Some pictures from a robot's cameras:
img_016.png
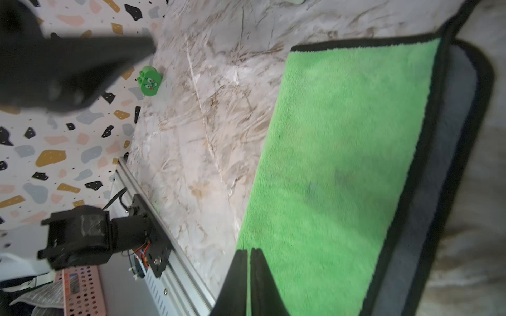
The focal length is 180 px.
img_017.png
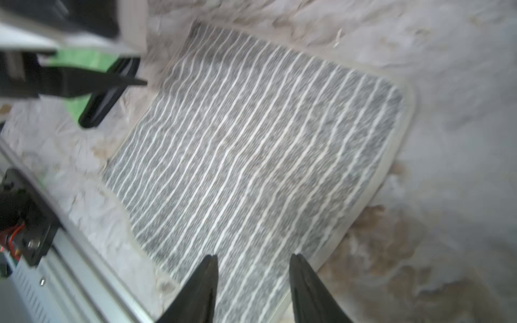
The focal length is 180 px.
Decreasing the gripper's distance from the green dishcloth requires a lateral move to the left.
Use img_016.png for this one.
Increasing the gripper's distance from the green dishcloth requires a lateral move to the left.
